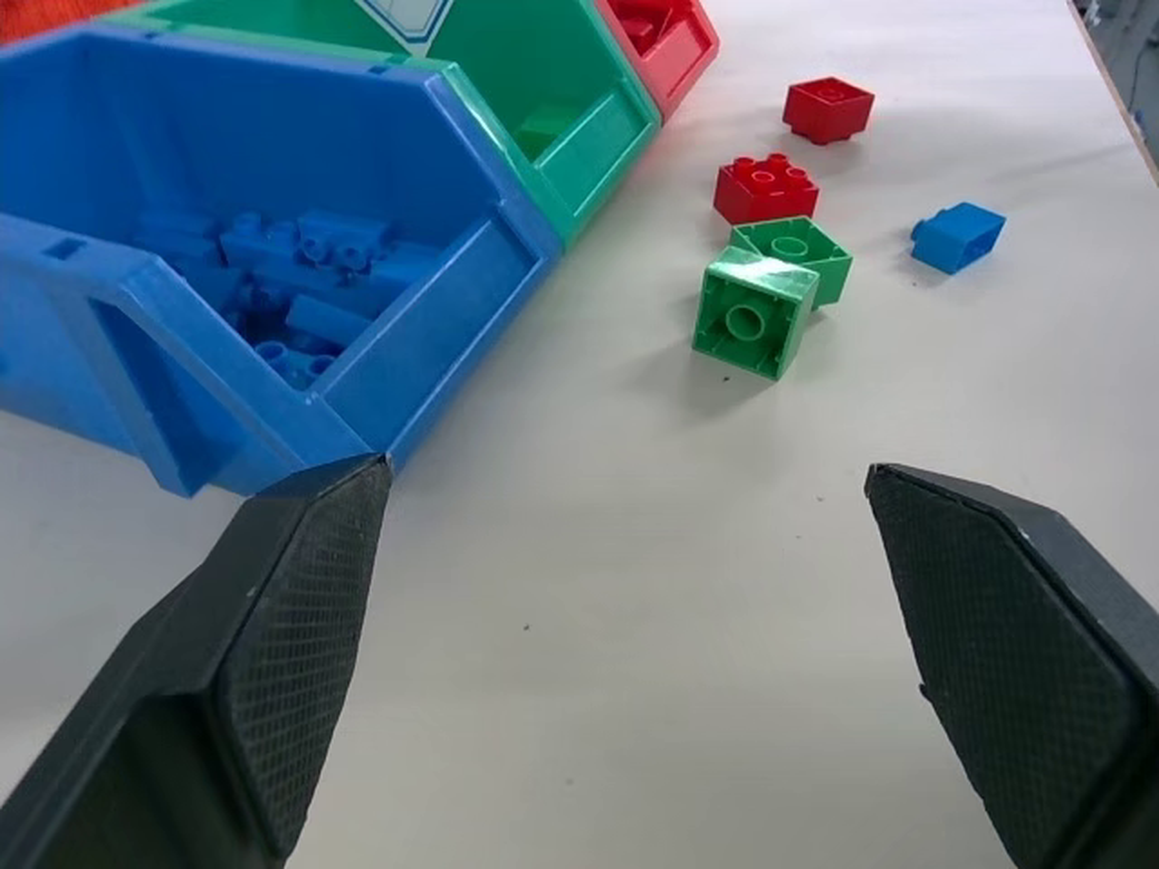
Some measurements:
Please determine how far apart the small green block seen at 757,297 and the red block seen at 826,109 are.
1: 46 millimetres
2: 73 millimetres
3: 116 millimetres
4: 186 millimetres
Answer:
4
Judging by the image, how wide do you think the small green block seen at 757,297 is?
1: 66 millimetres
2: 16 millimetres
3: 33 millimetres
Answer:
3
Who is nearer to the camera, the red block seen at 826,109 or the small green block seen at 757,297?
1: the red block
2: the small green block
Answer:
2
